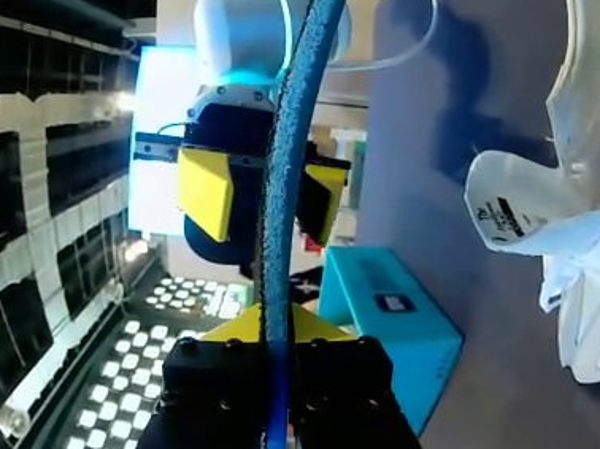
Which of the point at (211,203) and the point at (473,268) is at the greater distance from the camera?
I think the point at (473,268).
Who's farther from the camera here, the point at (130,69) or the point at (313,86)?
That's the point at (130,69).
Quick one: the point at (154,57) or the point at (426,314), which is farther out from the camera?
Looks like the point at (154,57).
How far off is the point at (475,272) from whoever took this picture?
393 mm from the camera.
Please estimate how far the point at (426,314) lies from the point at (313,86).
Somewhere around 455 mm.
